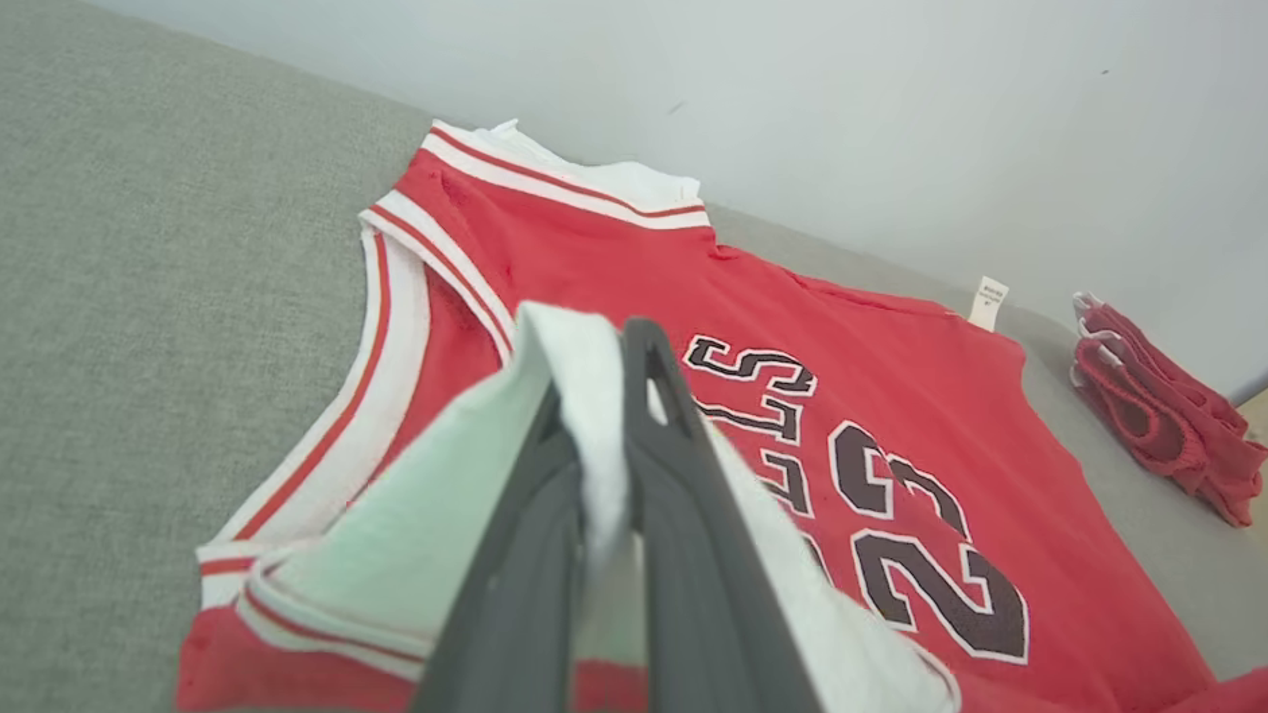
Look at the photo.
Gust hitting the red cloth at [1177, 422] on its centre-facing side: would it move right or left in the photo?
right
Say the red cloth at [1177, 422] is blown rightward. Does it drift toward the edge or the middle of the image?
the edge
